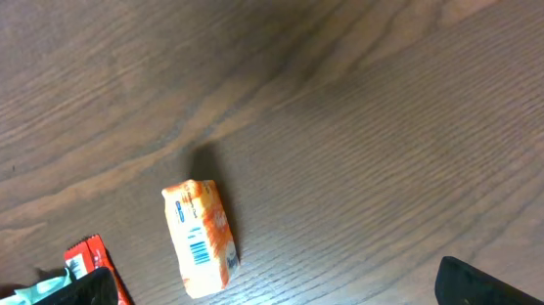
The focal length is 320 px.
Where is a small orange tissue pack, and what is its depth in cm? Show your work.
Position in the image: (201, 234)
Opposite edges: (187, 181), (216, 291)
Span in pixels = √((216 - 187)² + (291 - 181)²) = 114 px
Real span ≈ 7.4 cm
Distance from the camera = focal length × real span / span in pixels = 320 × 7.4 / 114 = 20.8 cm
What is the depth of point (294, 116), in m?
0.253
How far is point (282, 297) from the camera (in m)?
0.251
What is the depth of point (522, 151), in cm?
23.7
